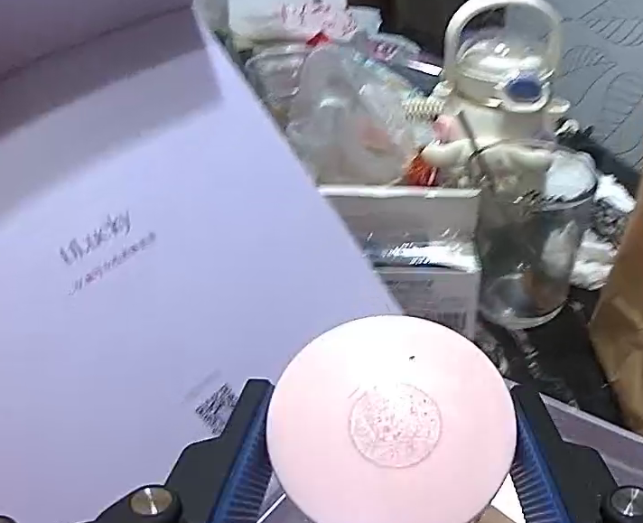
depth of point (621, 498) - 73 millimetres
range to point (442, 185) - 391 millimetres
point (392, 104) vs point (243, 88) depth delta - 113 millimetres
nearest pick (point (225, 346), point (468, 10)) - Point (225, 346)
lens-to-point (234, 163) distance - 260 millimetres
